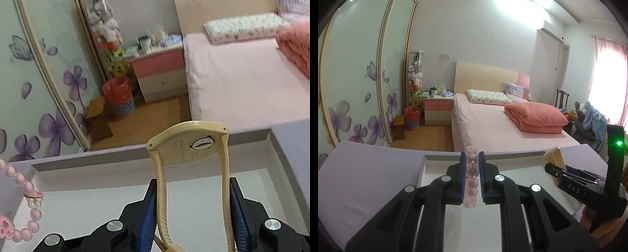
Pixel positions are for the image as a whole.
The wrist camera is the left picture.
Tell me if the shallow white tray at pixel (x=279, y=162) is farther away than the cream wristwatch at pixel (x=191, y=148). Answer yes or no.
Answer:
Yes
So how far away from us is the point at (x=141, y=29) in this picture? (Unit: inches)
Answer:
75.5 inches.
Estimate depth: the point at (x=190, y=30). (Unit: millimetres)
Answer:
That's 1807 millimetres.
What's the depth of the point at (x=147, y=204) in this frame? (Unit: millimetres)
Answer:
About 96 millimetres from the camera.
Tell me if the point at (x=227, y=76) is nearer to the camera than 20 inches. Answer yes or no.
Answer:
No
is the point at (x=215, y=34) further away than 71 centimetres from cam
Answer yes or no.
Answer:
Yes
